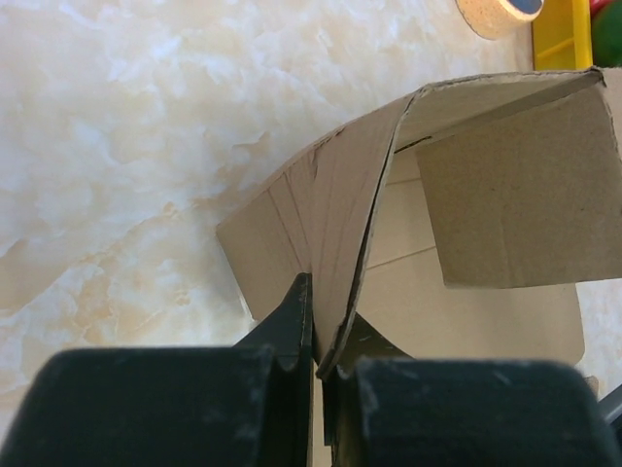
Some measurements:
**How far is point (105, 324) from me, looking through this camera, in centimeters?**
19.4

**How far do you reckon point (401, 89) is from point (578, 18), in centimeters?**
23.0

**Could you work out the distance between point (97, 306) and point (105, 324), in centimeters?**
1.0

